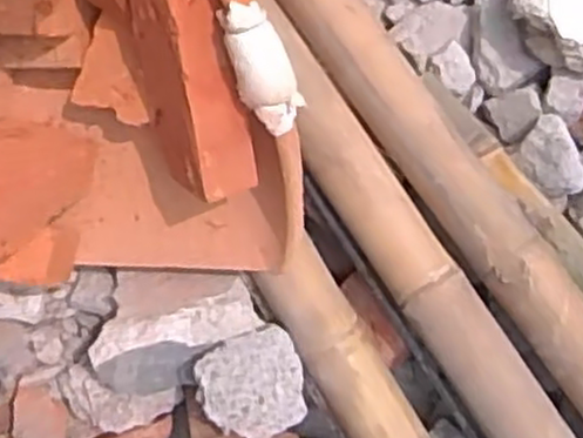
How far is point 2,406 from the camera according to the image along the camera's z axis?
0.74 meters

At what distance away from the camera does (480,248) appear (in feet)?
2.31

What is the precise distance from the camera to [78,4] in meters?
0.67

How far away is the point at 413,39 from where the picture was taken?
0.79 metres

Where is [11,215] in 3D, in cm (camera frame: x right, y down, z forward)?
(-19.0, -0.4, 59.2)

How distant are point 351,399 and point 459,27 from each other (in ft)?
1.18

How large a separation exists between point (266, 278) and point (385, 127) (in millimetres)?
161

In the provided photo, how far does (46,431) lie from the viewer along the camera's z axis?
0.74m

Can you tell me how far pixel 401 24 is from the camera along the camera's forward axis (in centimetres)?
79.1

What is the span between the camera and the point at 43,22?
63.7 centimetres

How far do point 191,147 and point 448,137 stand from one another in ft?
0.75

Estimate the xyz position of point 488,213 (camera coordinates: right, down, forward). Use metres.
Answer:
(0.162, -0.006, 0.700)

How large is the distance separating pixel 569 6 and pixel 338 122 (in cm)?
22.9

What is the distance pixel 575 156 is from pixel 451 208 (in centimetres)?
15.5

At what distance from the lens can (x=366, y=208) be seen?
71.7 cm

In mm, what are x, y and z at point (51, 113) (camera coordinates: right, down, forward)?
(-207, -93, 742)

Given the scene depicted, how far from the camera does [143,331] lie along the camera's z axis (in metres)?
0.69
